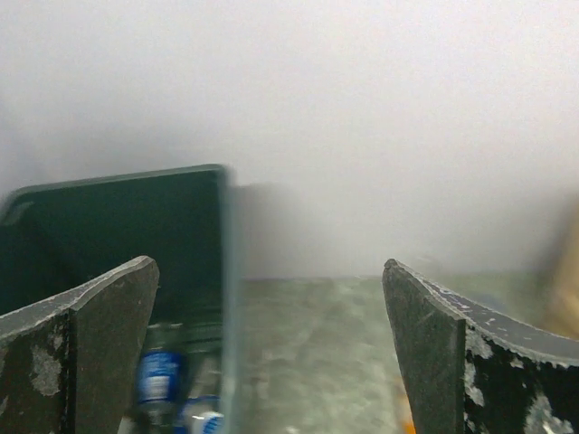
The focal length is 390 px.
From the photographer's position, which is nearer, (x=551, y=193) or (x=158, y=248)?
(x=158, y=248)

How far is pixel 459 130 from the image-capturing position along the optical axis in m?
0.538

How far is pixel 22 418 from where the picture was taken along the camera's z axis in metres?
0.074

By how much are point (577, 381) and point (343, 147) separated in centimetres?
52.6

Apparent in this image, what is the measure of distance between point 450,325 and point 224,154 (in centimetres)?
51.3

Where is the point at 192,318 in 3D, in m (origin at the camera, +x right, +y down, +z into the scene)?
(-0.155, 0.162, 0.619)

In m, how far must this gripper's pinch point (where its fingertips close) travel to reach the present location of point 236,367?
0.192

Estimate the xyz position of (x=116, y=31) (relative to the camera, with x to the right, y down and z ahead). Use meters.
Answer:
(-0.203, -0.217, 0.452)

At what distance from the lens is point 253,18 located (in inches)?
17.43

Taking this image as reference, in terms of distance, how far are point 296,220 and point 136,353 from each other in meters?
0.538

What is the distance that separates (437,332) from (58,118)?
0.581 metres

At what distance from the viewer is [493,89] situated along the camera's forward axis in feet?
1.626

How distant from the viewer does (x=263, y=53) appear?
470 mm

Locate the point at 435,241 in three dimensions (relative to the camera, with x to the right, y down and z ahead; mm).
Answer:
(260, 45, 697)

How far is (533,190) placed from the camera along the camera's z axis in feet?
1.999

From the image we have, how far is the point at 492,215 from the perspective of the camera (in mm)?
650

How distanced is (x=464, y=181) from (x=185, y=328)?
491 millimetres

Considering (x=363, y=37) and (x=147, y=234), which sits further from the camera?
(x=147, y=234)

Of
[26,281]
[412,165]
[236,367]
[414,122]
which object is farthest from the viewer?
[412,165]

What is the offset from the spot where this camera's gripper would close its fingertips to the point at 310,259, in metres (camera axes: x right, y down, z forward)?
(0.048, 0.063, 0.587)

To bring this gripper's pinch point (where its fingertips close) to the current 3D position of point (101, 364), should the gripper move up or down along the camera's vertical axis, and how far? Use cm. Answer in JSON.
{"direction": "down", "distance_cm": 2.2}

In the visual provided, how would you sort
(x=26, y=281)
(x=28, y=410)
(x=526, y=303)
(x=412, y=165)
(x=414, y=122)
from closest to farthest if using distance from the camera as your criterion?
(x=28, y=410) → (x=26, y=281) → (x=414, y=122) → (x=412, y=165) → (x=526, y=303)

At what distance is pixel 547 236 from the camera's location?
68.2 cm

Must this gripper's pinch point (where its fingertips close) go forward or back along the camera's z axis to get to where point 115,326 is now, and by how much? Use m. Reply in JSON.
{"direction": "back", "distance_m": 0.036}

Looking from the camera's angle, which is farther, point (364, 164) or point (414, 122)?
point (364, 164)

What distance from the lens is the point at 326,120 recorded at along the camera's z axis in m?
0.530

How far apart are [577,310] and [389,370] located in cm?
27.8
